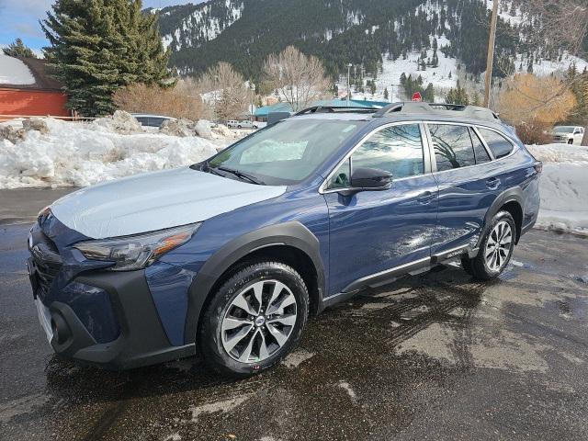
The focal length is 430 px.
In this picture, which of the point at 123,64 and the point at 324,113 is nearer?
the point at 324,113

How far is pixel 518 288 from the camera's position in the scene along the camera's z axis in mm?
4449

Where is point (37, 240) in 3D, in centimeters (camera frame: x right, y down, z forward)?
(-157, 12, 262)

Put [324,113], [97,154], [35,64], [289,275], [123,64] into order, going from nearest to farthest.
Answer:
1. [289,275]
2. [324,113]
3. [97,154]
4. [123,64]
5. [35,64]

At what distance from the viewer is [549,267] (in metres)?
5.16

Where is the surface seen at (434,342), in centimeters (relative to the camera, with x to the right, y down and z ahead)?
(107, 93, 328)

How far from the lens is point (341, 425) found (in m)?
2.36

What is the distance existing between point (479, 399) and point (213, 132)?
68.9ft

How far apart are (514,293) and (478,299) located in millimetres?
493

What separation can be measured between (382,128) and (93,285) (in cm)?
237

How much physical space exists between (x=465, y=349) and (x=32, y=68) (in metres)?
49.4

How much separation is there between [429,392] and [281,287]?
3.71 feet

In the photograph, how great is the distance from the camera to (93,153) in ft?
40.1

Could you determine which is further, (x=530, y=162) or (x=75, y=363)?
(x=530, y=162)

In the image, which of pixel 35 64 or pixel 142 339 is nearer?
pixel 142 339

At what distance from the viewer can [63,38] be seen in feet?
103

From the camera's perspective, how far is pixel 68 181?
10.7m

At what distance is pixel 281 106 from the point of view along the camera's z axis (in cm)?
7512

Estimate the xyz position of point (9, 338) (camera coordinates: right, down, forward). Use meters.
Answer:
(-2.09, 0.87, 3.16)

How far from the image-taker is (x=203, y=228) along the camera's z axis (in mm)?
2422

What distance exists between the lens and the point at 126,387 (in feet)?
8.65

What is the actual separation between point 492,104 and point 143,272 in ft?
209

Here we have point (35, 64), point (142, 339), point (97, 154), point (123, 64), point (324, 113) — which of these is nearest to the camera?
point (142, 339)
